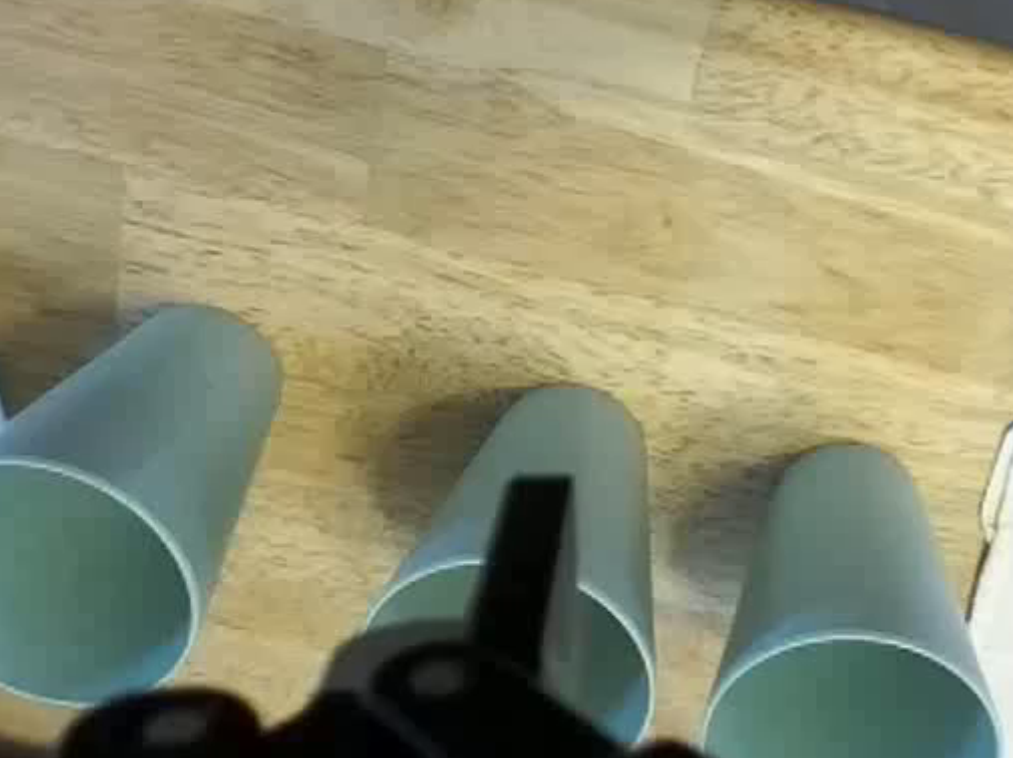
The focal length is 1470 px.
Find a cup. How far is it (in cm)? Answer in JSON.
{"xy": [69, 528], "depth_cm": 48.6}
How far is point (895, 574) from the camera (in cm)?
44.1
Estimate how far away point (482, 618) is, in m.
0.126
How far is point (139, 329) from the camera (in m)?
0.505
